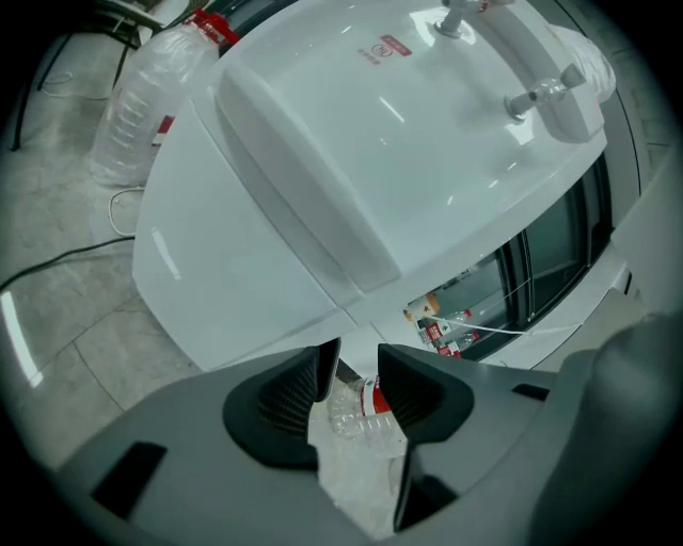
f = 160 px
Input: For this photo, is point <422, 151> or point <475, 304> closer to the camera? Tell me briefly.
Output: Point <422, 151> is closest.
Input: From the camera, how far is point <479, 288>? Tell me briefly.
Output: Looks like 87.3 centimetres.
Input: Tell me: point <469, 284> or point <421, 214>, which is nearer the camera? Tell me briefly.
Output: Point <421, 214> is closer to the camera.
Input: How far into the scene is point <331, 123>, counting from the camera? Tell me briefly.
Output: 9.6 centimetres or so.
